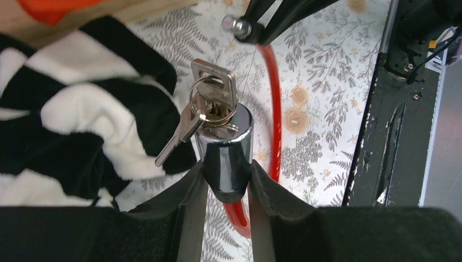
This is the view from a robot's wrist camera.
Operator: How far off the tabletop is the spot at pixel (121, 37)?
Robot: Approximately 0.091 m
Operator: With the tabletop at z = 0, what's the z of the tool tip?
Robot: Approximately 0.189 m
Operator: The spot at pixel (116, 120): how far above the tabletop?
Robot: Approximately 0.089 m
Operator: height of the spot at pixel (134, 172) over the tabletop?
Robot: Approximately 0.064 m
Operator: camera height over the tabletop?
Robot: Approximately 0.337 m
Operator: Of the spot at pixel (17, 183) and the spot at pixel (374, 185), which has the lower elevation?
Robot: The spot at pixel (374, 185)
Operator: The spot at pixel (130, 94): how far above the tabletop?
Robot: Approximately 0.086 m
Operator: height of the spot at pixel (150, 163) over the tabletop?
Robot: Approximately 0.064 m
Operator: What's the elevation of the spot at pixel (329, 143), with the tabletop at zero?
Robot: Approximately 0.000 m
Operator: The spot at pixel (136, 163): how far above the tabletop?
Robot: Approximately 0.065 m
